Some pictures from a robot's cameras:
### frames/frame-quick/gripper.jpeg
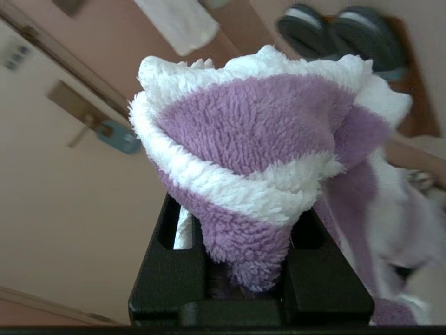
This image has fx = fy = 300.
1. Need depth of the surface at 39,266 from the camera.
about 1.31m
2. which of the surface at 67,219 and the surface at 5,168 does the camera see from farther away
the surface at 67,219
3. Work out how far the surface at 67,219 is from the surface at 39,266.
about 0.28m
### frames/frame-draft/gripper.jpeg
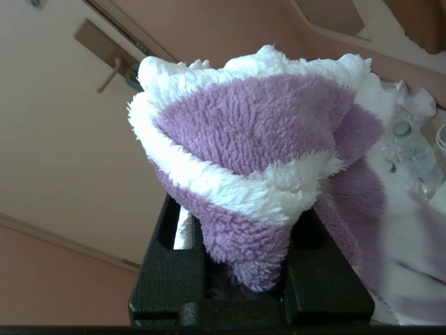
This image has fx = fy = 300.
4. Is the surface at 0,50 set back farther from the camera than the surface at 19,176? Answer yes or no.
no
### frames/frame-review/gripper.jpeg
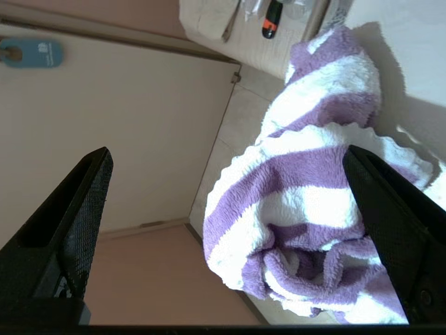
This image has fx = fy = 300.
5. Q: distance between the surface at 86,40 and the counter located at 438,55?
about 1.08m
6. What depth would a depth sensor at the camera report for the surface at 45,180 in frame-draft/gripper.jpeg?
about 1.25m
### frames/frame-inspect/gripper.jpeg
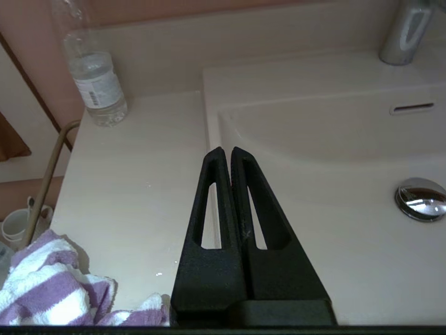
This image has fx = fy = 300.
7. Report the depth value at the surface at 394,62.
about 0.48m
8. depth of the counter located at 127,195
about 0.42m
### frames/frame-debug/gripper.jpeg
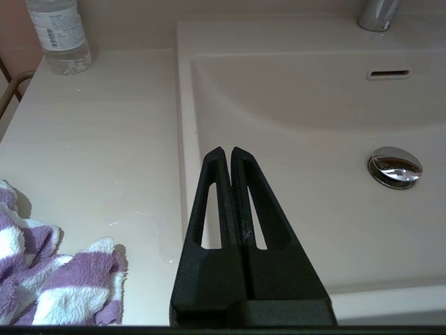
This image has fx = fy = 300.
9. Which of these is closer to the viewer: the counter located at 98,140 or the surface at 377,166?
the counter located at 98,140
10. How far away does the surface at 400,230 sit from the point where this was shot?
about 0.39m
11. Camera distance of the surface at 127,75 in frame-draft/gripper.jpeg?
about 1.08m
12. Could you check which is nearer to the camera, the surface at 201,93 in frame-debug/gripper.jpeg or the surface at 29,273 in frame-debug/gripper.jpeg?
the surface at 29,273 in frame-debug/gripper.jpeg
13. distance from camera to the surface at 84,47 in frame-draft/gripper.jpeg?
about 1.01m
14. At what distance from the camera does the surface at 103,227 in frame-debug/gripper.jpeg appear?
about 0.29m
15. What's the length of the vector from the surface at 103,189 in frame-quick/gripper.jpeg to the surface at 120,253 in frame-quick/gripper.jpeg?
about 0.37m
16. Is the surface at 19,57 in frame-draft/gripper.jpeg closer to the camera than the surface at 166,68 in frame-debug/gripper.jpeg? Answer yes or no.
no
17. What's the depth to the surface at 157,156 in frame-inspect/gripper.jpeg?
about 0.47m
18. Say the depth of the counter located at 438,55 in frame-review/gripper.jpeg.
about 0.19m
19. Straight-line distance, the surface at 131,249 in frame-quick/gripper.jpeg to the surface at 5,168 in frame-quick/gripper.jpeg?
about 0.66m
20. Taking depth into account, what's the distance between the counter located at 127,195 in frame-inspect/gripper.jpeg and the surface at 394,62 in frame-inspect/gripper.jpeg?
about 0.45m
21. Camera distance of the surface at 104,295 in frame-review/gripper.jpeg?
about 1.32m
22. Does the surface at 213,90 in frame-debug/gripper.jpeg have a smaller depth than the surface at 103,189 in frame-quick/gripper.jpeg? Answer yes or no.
yes
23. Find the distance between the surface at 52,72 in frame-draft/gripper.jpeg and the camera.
about 1.03m
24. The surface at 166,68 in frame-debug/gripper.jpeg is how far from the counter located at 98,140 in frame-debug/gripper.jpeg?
about 0.18m
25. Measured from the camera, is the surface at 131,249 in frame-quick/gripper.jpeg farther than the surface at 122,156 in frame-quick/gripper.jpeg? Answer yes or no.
yes
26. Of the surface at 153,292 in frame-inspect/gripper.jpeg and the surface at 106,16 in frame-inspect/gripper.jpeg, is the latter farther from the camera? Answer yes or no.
yes
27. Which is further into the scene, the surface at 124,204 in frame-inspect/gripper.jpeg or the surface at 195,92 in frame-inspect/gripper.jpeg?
the surface at 195,92 in frame-inspect/gripper.jpeg
